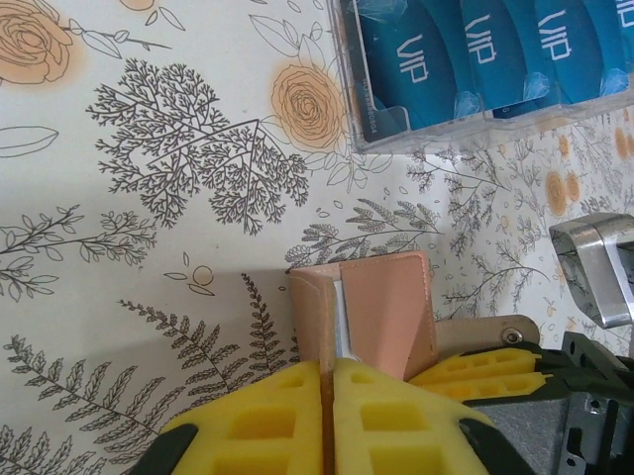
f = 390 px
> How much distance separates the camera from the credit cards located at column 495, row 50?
about 17.3 cm
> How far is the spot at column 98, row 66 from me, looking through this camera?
about 12.5 cm
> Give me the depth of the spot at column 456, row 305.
about 22.9 cm
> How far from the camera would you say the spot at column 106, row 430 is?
about 11.7 cm
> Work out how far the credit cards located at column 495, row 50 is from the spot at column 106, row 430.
about 21.2 cm
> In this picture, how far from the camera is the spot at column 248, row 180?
about 15.4 cm
